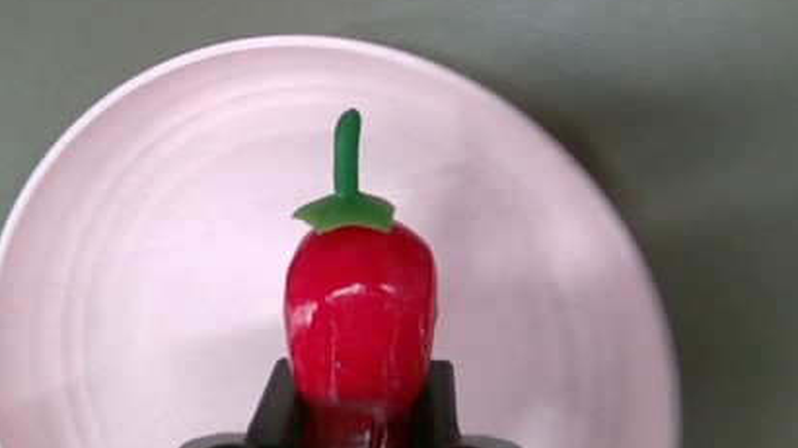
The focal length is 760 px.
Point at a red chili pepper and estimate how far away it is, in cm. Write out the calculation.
Location: (361, 285)
Edge pixels: (289, 343), (431, 343)
Size in pixels = 431 - 289 = 142 px
Actual size: about 2.6 cm
Depth = focal length * actual size / size in pixels = 760 * 2.6 / 142 = 13.9 cm
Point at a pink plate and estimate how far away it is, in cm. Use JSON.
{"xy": [133, 339], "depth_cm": 23.2}
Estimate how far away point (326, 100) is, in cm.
21.3
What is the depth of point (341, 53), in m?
0.200
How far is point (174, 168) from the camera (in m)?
0.222
